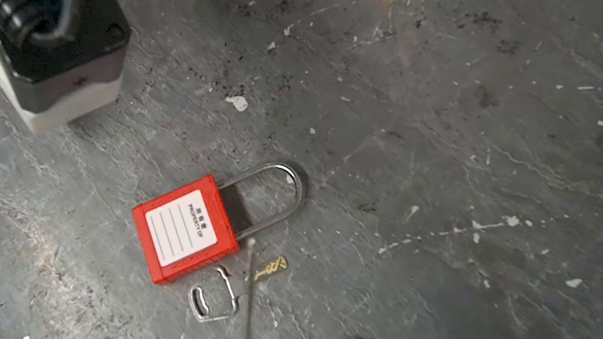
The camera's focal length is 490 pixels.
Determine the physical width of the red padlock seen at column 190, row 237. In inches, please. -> It measures about 1.5 in.
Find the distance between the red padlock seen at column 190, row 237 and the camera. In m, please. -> The depth is 0.243 m.
